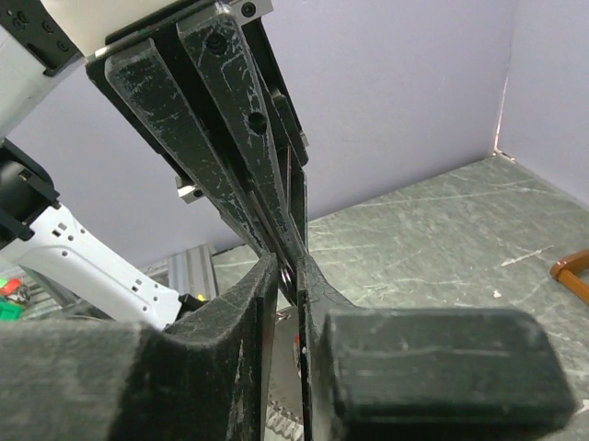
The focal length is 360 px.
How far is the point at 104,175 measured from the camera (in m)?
0.643

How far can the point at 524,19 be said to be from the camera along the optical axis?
69.5 centimetres

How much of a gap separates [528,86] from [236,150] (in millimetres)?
804

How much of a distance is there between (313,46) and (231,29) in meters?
0.544

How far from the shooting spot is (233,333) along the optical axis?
6.9cm

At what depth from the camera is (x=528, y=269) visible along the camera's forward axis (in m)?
0.603

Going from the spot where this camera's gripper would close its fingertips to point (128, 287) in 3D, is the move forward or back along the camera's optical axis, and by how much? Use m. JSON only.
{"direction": "forward", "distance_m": 0.282}

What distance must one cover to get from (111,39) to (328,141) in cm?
62.0

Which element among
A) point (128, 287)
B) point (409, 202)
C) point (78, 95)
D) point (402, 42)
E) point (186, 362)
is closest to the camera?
point (186, 362)

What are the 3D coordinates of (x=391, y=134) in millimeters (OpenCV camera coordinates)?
(194, -179, 777)

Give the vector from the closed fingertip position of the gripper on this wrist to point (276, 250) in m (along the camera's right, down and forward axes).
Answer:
(-0.008, -0.003, 0.010)

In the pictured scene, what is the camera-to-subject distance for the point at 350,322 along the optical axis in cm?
3.6

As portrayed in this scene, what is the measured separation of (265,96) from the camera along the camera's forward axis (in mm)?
165

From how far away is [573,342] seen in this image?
1.646ft

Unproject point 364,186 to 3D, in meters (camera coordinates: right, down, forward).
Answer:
(0.146, -0.074, 0.836)

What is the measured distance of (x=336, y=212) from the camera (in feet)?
2.644

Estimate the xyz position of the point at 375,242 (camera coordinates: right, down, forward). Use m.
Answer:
(0.145, 0.048, 0.715)

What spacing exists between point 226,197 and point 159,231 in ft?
2.125

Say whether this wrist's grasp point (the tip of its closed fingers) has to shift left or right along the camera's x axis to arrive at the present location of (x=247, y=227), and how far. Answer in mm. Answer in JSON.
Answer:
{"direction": "left", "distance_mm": 21}

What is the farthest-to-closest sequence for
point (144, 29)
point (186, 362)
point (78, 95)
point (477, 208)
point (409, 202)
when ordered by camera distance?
point (409, 202)
point (477, 208)
point (78, 95)
point (144, 29)
point (186, 362)

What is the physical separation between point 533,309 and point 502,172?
1.215 ft

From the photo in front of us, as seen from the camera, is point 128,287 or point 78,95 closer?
point 128,287

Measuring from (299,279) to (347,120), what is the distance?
653 millimetres

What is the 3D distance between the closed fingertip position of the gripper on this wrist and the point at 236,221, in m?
0.031

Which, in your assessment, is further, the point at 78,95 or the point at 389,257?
the point at 389,257

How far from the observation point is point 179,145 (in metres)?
0.148

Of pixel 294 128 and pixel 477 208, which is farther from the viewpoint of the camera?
pixel 477 208
